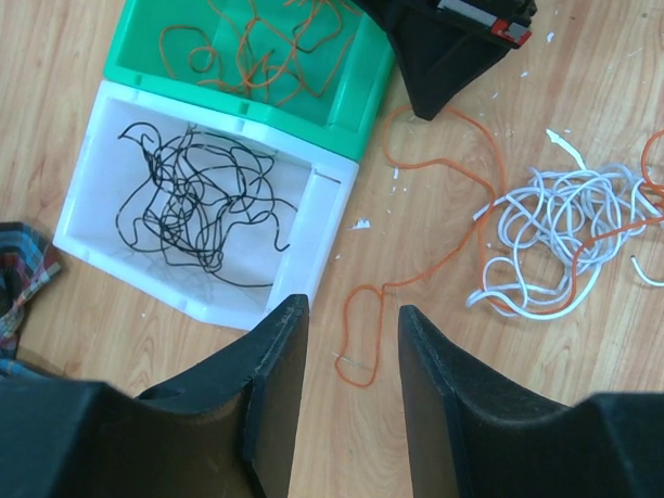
How much farther from the camera is the spot at pixel (x=100, y=59) than the spot at pixel (x=234, y=21)? Tell me briefly.
About 6.5 centimeters.
Tell me the distance from the viewpoint to the spot at pixel (x=21, y=272). Tell me briefly.
Depth: 46.1 centimeters.
I'm trying to tell which is farther from the camera, the spot at pixel (x=284, y=432) or the spot at pixel (x=154, y=13). Tell me briefly.
The spot at pixel (x=154, y=13) is the more distant one.
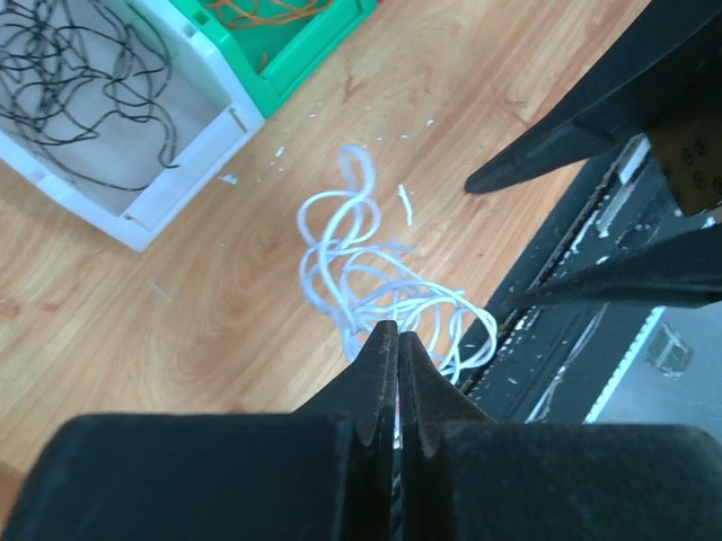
How much farther from the camera is the spot at pixel (x=9, y=180) than the spot at pixel (x=705, y=100)? Tell me briefly.
About 17.6 centimeters.
Tell me the distance from the viewpoint to the spot at pixel (x=140, y=114). Tell me briefly.
Depth: 34.2 centimeters.
I'm trying to tell which is farther from the camera, the spot at pixel (x=208, y=395) or the spot at pixel (x=464, y=404). Tell me briefly.
The spot at pixel (x=208, y=395) is the more distant one.
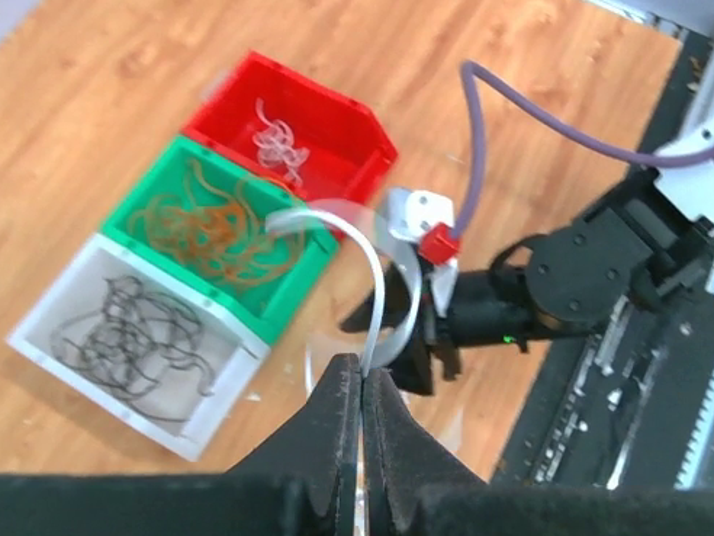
Tell me the distance from the viewpoint to the spot at pixel (x=333, y=394). Tell me briefly.
Depth: 11.5 centimeters.
I'm trying to tell which is farther from the camera, the spot at pixel (x=553, y=236) or the spot at pixel (x=653, y=385). Tell me briefly.
The spot at pixel (x=653, y=385) is the more distant one.
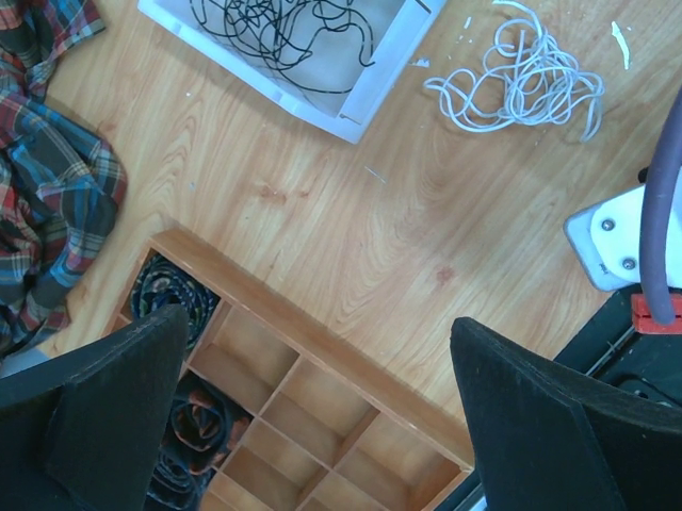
Tell me the distance from the viewpoint to the spot at pixel (x=497, y=199). Tell me briefly.
Depth: 37.6 centimeters.
